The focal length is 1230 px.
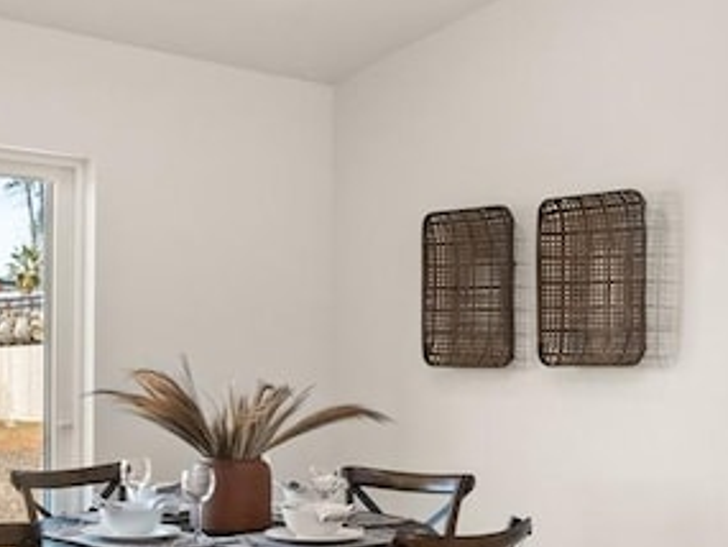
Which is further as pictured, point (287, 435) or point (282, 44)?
point (282, 44)

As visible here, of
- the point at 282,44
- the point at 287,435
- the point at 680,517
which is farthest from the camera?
the point at 282,44

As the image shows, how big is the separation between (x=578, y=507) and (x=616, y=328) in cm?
69

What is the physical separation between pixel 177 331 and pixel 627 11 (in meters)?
2.03

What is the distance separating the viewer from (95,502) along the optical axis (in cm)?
384

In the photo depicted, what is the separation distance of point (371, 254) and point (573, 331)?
1124 millimetres

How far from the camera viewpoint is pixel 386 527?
3502mm

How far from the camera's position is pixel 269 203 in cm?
520

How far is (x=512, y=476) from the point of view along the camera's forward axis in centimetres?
472

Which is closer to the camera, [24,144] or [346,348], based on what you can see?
[24,144]

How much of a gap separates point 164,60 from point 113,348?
116 cm

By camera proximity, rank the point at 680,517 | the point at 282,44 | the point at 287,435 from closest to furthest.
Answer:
1. the point at 287,435
2. the point at 680,517
3. the point at 282,44

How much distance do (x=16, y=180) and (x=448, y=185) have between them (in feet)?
5.60

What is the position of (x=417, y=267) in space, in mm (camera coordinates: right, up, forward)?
(217, 23, 5109)

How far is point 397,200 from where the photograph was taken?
521 cm

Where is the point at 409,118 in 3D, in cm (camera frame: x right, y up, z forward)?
(18, 64, 517)

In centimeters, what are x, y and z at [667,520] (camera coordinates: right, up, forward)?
(104, -85, 426)

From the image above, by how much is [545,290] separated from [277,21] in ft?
4.74

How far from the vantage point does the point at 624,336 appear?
4.33 metres

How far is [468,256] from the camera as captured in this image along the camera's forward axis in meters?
4.85

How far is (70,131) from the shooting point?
4486 millimetres

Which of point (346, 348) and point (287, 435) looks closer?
point (287, 435)

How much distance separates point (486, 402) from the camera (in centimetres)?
482
